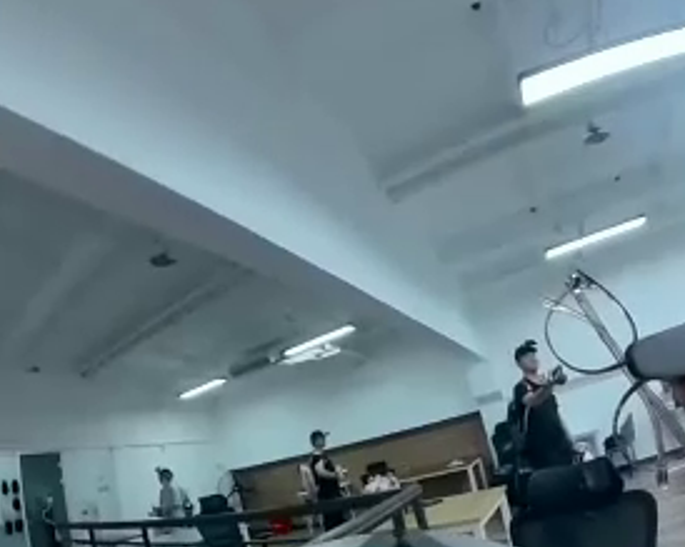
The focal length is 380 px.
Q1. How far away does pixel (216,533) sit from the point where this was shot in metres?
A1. 2.8m.

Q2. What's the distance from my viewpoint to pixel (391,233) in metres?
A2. 3.3m.

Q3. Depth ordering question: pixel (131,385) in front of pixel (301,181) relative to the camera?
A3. No.

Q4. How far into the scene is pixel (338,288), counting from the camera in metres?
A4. 2.1m.

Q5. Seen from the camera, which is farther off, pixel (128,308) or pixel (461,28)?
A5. Pixel (128,308).

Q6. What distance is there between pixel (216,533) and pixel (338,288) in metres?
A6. 2.6m.

